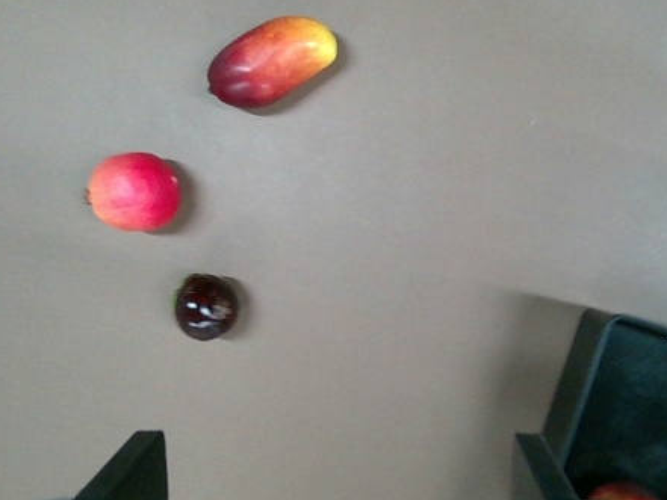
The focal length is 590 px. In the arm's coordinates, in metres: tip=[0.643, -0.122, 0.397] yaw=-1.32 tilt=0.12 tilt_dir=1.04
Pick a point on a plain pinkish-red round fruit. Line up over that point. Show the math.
Plain pinkish-red round fruit: pixel (133, 186)
Spot straight below the gripper: (402, 306)
Error right in the image ≈ -0.234 m
Error up in the image ≈ 0.116 m
Image right, in the arm's axes = (cos(yaw), sin(yaw)) = (cos(-1.32), sin(-1.32)) = (0.248, -0.969)
Image up, in the arm's axes = (-sin(yaw), cos(yaw)) = (0.969, 0.248)
Move = error right × image right + error up × image up = -0.234 × (0.248, -0.969) + 0.116 × (0.969, 0.248) = (0.054, 0.256) m
Goal = tip + move = (0.643, -0.122) + (0.054, 0.256) = (0.697, 0.134) m
Distance to move = √(0.054² + 0.256²) = 0.262 m
Lined up before moving (within 0.02 m)? 0.262 ≥ 0.02, so no
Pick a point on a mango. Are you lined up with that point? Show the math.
Mango: pixel (282, 53)
Spot straight below the gripper: (402, 306)
Error right in the image ≈ -0.099 m
Error up in the image ≈ 0.229 m
Image right, in the arm's axes = (cos(yaw), sin(yaw)) = (cos(-1.32), sin(-1.32)) = (0.248, -0.969)
Image up, in the arm's axes = (-sin(yaw), cos(yaw)) = (0.969, 0.248)
Move = error right × image right + error up × image up = -0.099 × (0.248, -0.969) + 0.229 × (0.969, 0.248) = (0.197, 0.153) m
Goal = tip + move = (0.643, -0.122) + (0.197, 0.153) = (0.840, 0.031) m
Distance to move = √(0.197² + 0.153²) = 0.249 m
Lined up (within 0.02 m)? 0.249 ≥ 0.02, so no
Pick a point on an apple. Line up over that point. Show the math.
Apple: pixel (623, 493)
Spot straight below the gripper: (402, 306)
Error right in the image ≈ 0.194 m
Error up in the image ≈ -0.162 m
Image right, in the arm's axes = (cos(yaw), sin(yaw)) = (cos(-1.32), sin(-1.32)) = (0.248, -0.969)
Image up, in the arm's axes = (-sin(yaw), cos(yaw)) = (0.969, 0.248)
Move = error right × image right + error up × image up = 0.194 × (0.248, -0.969) + (-0.162) × (0.969, 0.248) = (-0.109, -0.228) m
Goal = tip + move = (0.643, -0.122) + (-0.109, -0.228) = (0.534, -0.350) m
Distance to move = √((-0.109)² + (-0.228)²) = 0.253 m
Lined up before moving (within 0.02 m)? 0.253 ≥ 0.02, so no
